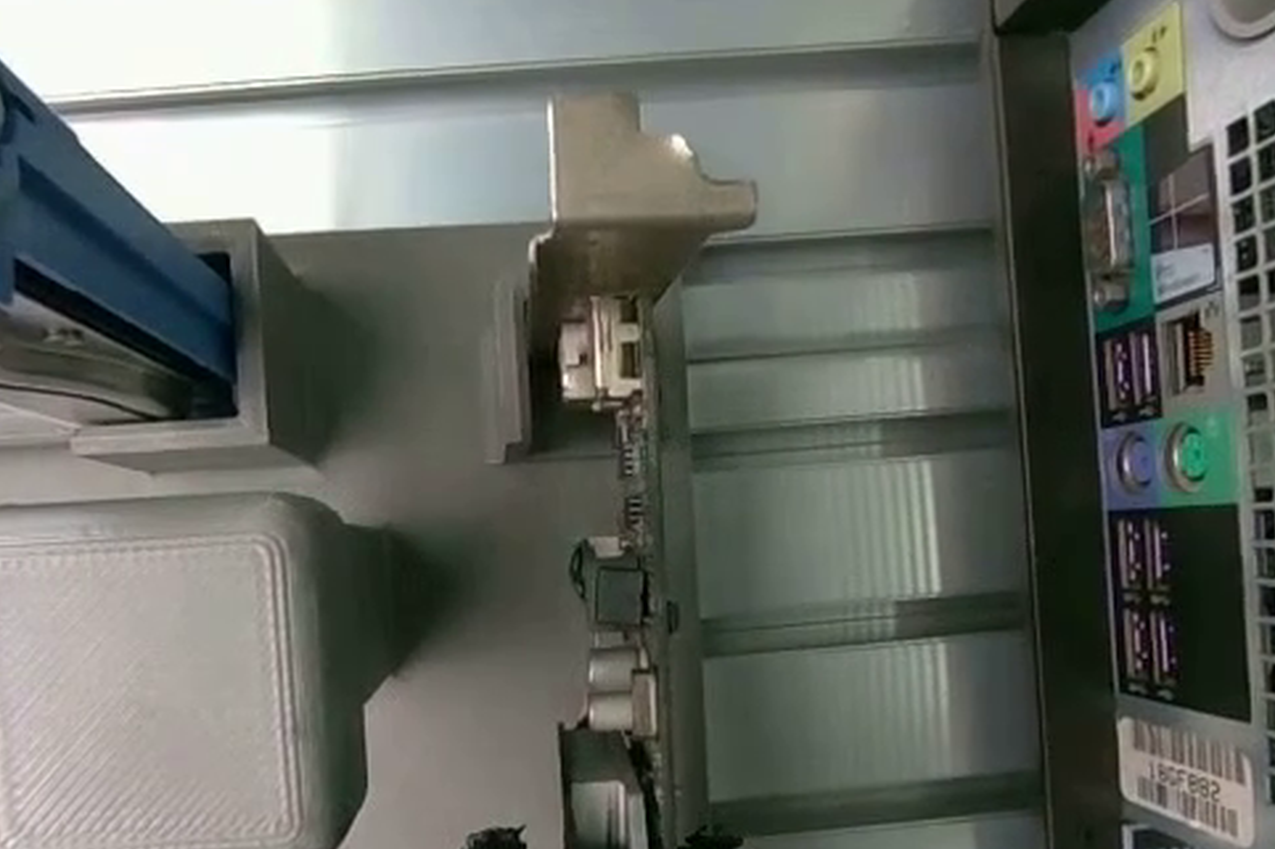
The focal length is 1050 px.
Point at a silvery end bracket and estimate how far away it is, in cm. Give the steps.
Location: (620, 215)
Edges: (553, 217), (743, 229)
Size in pixels = sqrt((743 - 553)**2 + (229 - 217)**2) = 190 px
True size ~ 1.9 cm
Depth = focal length * true size / size in pixels = 1050 * 1.9 / 190 = 10.5 cm
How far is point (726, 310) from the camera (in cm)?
22.1
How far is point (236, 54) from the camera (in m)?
0.218
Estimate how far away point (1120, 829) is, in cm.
21.1
